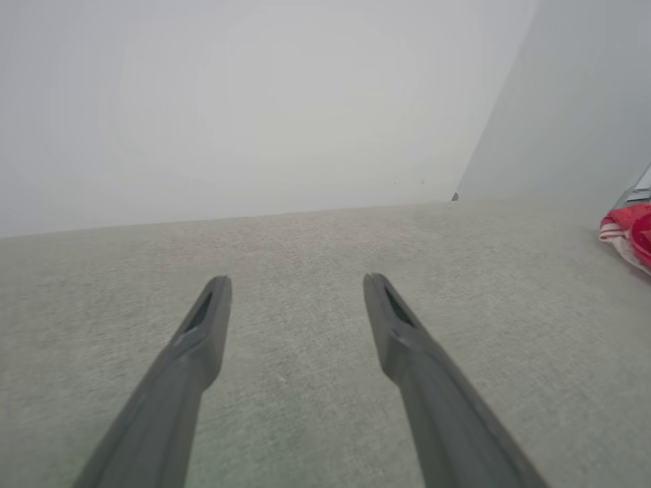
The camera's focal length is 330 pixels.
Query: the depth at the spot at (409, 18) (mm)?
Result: 451
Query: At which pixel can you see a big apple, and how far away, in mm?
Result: Not in this picture.
